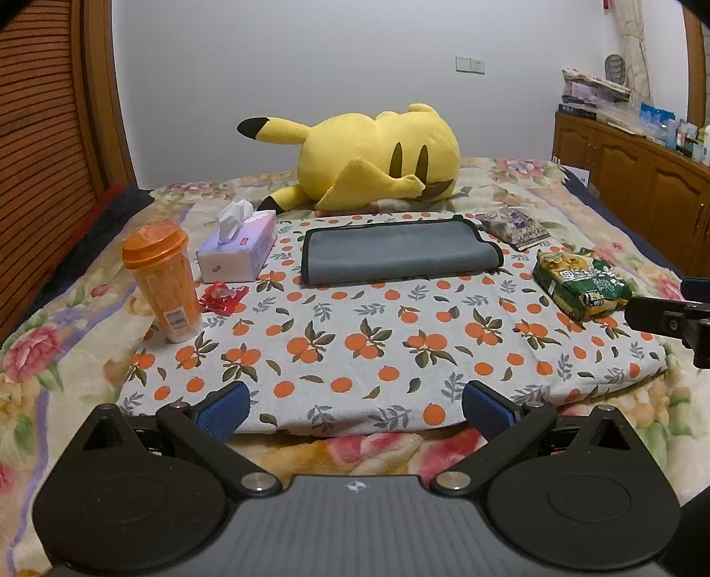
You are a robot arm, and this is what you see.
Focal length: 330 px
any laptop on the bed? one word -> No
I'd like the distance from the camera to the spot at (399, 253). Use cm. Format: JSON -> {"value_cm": 49.6}
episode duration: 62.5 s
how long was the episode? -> 62.5 s
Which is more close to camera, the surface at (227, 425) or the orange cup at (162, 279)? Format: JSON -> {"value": "surface at (227, 425)"}
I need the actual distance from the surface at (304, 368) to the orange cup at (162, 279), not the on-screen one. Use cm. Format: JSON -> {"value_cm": 18.3}
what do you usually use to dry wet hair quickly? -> A hair dryer
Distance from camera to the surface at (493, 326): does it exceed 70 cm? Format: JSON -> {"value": false}
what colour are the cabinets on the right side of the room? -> Brown
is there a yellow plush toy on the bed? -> Yes, a yellow plush toy is lying at the back of the bed.
